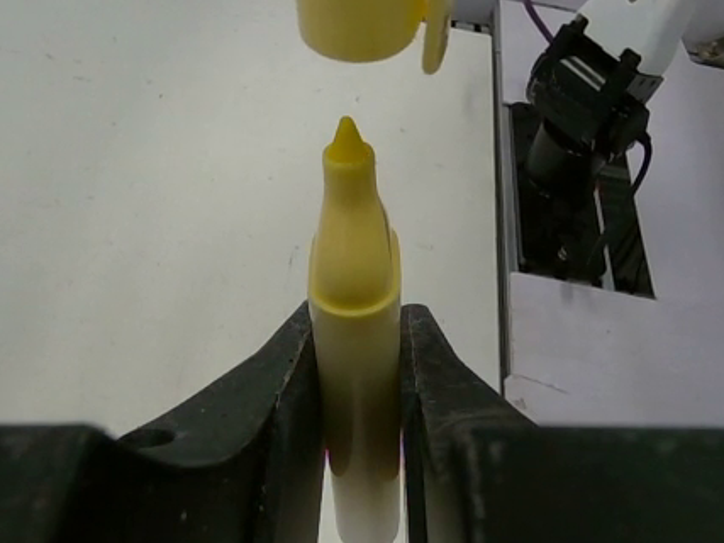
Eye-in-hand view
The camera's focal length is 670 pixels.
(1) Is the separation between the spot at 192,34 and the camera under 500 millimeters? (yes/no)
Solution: No.
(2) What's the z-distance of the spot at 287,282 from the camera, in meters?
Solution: Approximately 0.483 meters.
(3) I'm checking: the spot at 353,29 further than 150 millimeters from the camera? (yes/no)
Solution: No.
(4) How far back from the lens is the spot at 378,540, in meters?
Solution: Approximately 0.145 meters.
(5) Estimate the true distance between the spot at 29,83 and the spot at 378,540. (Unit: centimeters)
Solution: Approximately 55.8 centimeters.
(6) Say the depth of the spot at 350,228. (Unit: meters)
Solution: Approximately 0.097 meters.
